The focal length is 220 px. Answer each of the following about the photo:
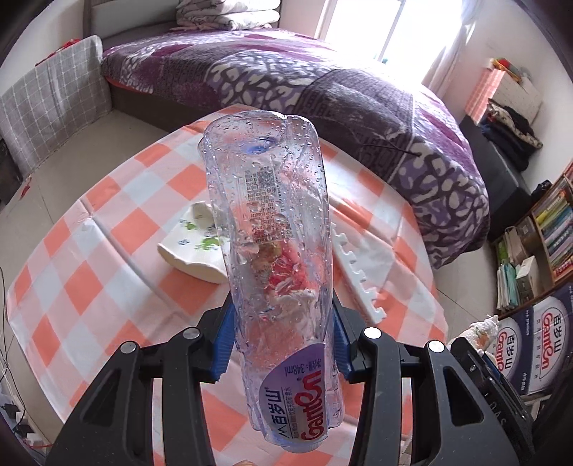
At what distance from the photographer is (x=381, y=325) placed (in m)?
0.245

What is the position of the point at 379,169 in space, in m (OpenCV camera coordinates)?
(0.207, -0.146, 0.424)

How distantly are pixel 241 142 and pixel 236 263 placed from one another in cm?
6.5

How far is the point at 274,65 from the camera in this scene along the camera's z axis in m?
0.452

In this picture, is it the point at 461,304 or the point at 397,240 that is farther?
the point at 461,304

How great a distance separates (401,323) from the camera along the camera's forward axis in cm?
25.1

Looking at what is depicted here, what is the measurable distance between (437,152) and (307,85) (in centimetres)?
32.8

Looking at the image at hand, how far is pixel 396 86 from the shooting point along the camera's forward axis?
2.155 feet

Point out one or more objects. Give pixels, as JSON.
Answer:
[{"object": "crushed clear water bottle", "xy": [269, 233]}]

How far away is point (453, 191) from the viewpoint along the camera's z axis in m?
0.369

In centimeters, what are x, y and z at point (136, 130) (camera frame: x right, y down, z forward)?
(-65.5, -48.1, 74.8)

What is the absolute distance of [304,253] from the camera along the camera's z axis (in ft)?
0.341

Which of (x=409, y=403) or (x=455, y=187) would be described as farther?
(x=455, y=187)

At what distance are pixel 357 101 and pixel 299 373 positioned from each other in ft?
1.662

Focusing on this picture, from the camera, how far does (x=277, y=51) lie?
567mm

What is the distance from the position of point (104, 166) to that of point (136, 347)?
90.1 centimetres

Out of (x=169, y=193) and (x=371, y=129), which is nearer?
(x=169, y=193)

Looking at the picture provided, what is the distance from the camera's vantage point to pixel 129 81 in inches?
22.55
